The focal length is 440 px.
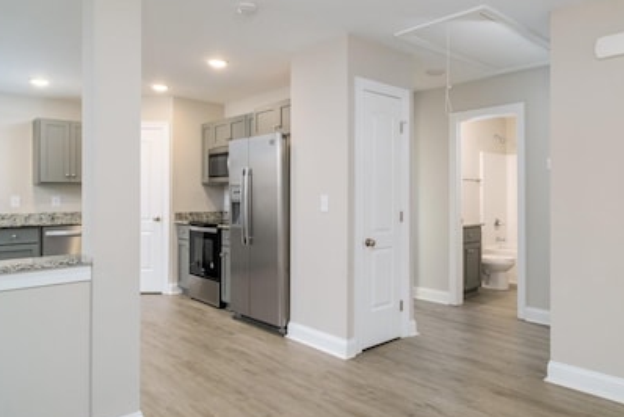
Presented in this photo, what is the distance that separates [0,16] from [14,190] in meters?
3.30

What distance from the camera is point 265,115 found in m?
5.00

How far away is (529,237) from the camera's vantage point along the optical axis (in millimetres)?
4383

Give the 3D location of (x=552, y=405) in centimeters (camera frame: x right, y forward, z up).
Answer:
(151, 268, -123)

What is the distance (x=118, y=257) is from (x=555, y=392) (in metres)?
2.82

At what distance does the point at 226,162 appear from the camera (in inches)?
232

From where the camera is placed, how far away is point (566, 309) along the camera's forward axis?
290 cm

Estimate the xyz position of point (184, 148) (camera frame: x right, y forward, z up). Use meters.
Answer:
(-1.71, 6.37, 0.86)

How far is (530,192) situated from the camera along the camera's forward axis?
171 inches

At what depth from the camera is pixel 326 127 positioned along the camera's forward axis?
149 inches

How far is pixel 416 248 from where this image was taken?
5.57m

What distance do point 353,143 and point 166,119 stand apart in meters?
3.53

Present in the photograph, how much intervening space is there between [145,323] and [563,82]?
14.7 feet

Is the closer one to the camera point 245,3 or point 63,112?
point 245,3

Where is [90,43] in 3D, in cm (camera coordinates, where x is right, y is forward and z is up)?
(-114, 245, 88)

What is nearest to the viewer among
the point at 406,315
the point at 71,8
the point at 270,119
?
the point at 71,8

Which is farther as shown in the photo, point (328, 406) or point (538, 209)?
point (538, 209)

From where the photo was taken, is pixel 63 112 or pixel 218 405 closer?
pixel 218 405

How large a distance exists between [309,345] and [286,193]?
137 cm

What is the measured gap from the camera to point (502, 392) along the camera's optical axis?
9.51 ft

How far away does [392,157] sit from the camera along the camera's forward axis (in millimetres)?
3960

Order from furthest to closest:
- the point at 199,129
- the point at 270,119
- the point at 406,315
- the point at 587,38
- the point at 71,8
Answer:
the point at 199,129
the point at 270,119
the point at 406,315
the point at 71,8
the point at 587,38

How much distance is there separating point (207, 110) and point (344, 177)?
3592 millimetres
